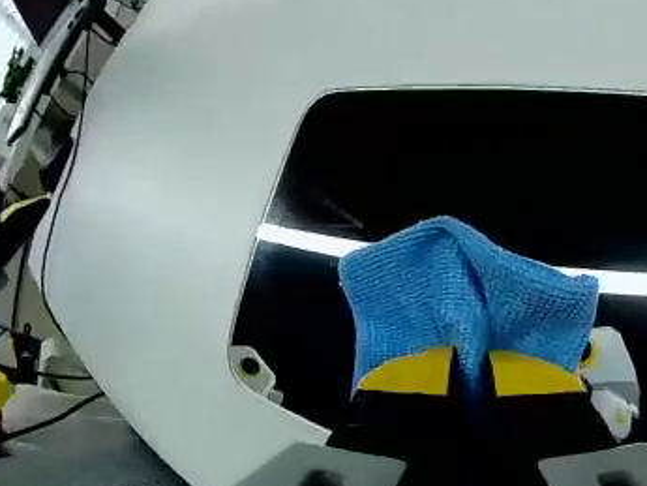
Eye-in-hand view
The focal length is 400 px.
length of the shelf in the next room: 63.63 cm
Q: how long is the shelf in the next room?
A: the shelf in the next room is 63.63 cm long.
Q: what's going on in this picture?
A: a gripper with yellow-tipped jaws is at a blue cloth over a shiny black panel set in a pale surface.
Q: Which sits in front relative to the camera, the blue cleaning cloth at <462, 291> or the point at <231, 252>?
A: The blue cleaning cloth at <462, 291>.
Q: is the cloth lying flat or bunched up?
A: bunched up
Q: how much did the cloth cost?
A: i can't tell the price of the cloth from a photo.
